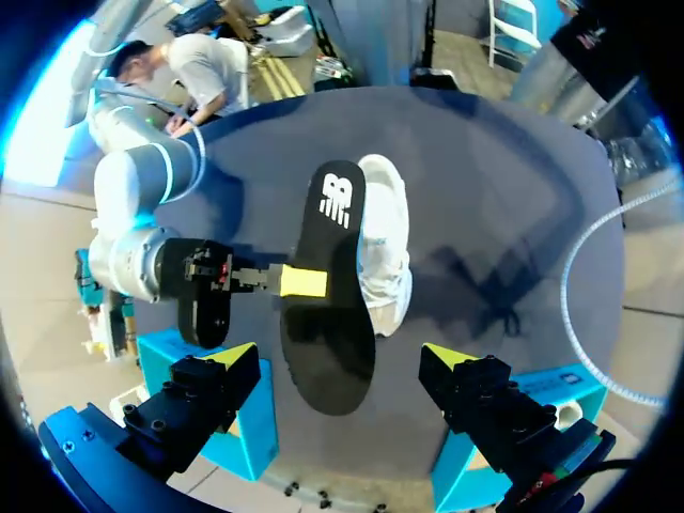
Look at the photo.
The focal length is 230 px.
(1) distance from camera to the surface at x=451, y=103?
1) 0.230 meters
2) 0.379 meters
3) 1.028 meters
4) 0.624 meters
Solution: 2
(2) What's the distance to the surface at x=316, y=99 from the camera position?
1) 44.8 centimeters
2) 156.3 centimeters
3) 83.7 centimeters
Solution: 1
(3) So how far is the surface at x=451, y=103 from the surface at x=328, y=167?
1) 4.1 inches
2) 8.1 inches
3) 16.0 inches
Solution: 3
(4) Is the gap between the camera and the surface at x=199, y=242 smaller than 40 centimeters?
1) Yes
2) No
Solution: 1
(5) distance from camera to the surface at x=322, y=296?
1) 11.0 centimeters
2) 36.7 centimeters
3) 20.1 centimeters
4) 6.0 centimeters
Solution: 3
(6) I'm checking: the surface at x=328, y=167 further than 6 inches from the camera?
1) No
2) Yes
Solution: 2
